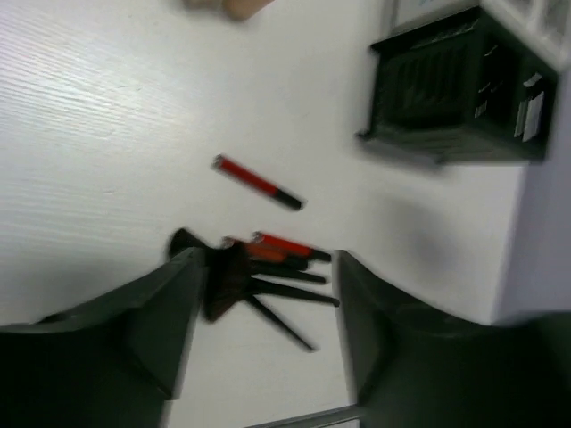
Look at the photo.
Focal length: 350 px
Q1. In three-dimensional space, how far apart are pixel column 285, row 398 and pixel column 490, row 319 in metres? Leave out the unit.
A1. 0.466

Q2. Taking pixel column 479, row 126 as the closer one, how much farther is pixel column 487, row 194 in metres? Leave out the unit.
A2. 0.272

Q3. What's the camera depth reading for pixel column 268, row 144 in metres? Leave out the unit.
A3. 0.347

Q4. How far into the scene is pixel column 245, row 386, counting from the camera in metres? Leave out the unit.
A4. 0.368

Q5. Camera distance of pixel column 490, row 319 in metres? Leave out the unit.
A5. 0.653

